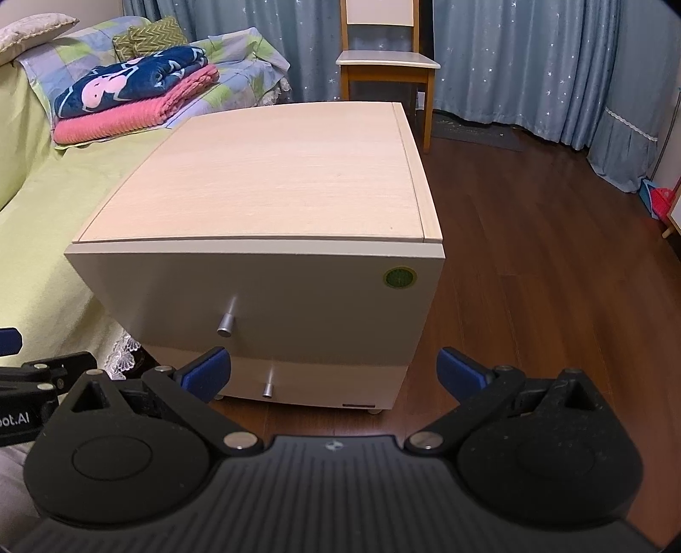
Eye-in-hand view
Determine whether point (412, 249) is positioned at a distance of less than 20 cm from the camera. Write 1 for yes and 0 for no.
0
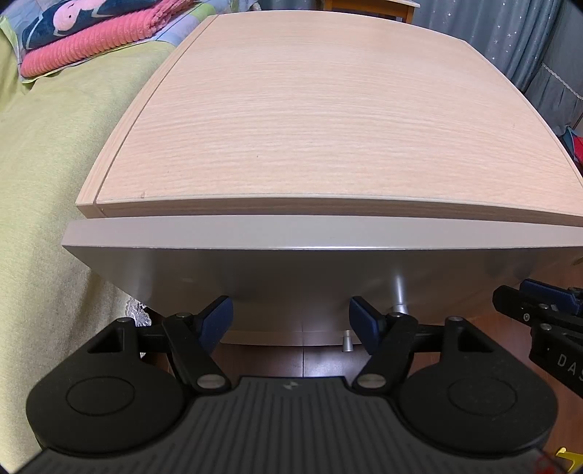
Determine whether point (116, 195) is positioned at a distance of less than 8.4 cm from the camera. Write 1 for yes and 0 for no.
0
